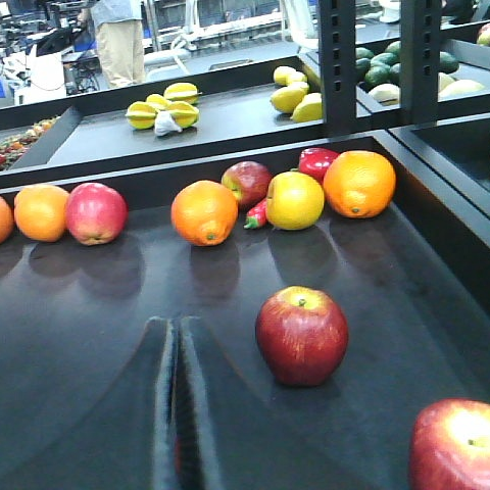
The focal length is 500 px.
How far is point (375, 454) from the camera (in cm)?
38.2
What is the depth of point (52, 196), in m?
0.81
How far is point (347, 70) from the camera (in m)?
0.80
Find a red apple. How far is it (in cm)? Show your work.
Location: (301, 326)
Edges: (302, 287), (302, 385)
Span in pixels = 385 - 287 = 98 px
True span ~ 8.4 cm
Distance from the camera = focal length * true span / span in pixels = 500 * 8.4 / 98 = 42.9 cm
